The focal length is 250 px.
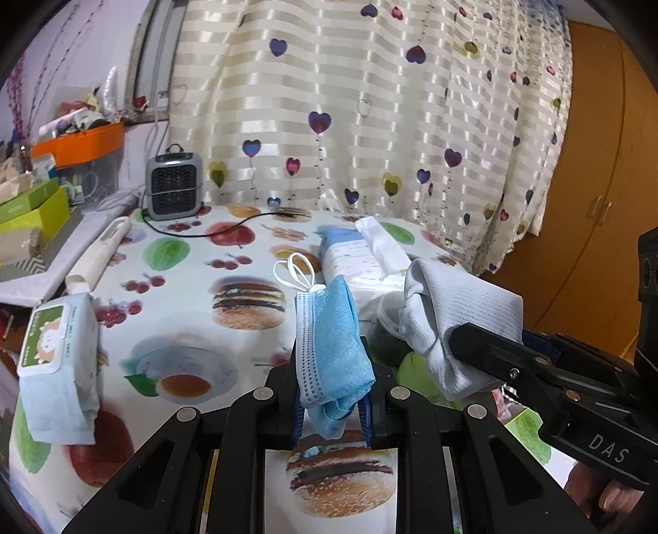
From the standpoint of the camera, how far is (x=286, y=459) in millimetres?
171

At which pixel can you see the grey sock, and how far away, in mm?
[452, 325], 114 mm

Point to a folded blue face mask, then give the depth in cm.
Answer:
[329, 349], 9.0 cm

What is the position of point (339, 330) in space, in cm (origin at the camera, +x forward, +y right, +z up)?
(9.8, 0.4, -2.0)

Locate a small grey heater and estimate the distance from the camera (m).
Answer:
(175,185), 0.403 m

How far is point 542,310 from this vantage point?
2.544 feet

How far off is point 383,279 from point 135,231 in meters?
0.462

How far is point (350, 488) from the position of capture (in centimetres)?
15.7

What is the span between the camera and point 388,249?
0.319m

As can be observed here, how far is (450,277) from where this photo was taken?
0.410 feet

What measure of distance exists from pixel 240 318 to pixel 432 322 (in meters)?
0.228

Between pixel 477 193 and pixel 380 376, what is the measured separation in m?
0.969

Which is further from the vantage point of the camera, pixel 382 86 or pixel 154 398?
pixel 382 86

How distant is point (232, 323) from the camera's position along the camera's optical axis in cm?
27.7

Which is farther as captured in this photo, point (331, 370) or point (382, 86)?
point (382, 86)

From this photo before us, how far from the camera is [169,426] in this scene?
57 millimetres

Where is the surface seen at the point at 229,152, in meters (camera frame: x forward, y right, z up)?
(0.538, -0.244, 0.315)

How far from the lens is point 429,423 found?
0.062 m

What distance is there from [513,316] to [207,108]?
66.0 centimetres

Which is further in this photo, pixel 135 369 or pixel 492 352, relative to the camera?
pixel 135 369
